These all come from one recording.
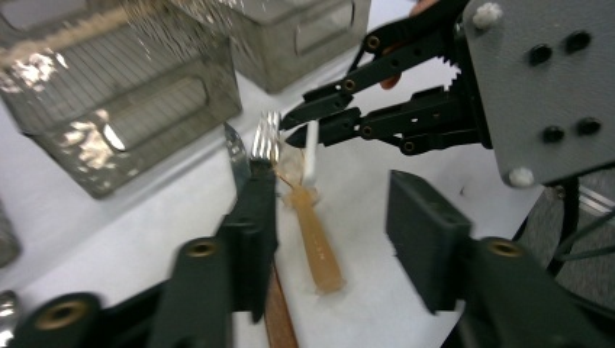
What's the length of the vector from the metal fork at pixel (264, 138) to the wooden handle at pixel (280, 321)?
approximately 6 inches
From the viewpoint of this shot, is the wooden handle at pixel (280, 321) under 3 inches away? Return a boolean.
false
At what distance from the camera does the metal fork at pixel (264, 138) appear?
approximately 11 inches
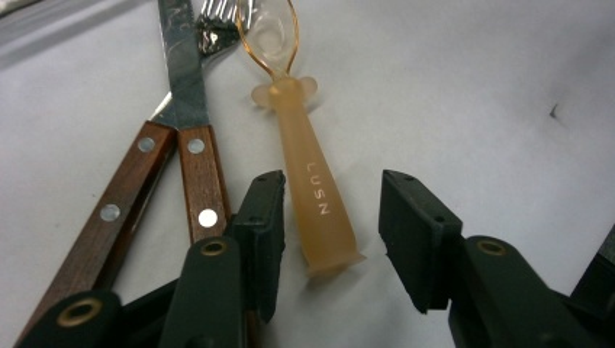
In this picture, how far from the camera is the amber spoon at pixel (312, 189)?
approximately 4 inches
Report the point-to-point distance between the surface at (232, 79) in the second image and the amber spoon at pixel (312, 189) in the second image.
approximately 3 inches
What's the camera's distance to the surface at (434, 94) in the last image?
approximately 6 inches
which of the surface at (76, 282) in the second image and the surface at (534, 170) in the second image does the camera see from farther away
the surface at (534, 170) in the second image
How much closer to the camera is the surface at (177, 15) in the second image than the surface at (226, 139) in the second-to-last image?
5 inches
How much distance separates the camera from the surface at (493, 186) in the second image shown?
approximately 5 inches
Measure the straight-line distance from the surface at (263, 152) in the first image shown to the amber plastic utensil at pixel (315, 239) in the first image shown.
approximately 4 inches
